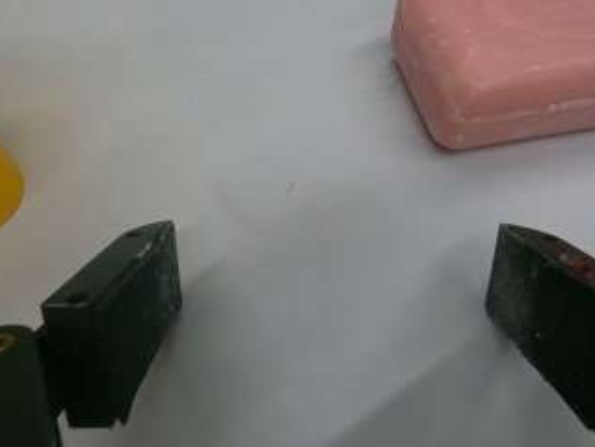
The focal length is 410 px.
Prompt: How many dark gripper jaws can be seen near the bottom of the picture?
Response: Two jaws

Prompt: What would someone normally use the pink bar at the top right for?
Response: It looks like a bar of soap, which is used for washing hands or the body.

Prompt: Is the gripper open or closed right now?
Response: Open

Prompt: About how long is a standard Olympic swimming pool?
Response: 50 metres

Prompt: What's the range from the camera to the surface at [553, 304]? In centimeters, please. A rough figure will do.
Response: 7 centimetres

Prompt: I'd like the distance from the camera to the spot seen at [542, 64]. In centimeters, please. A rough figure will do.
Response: 11 centimetres

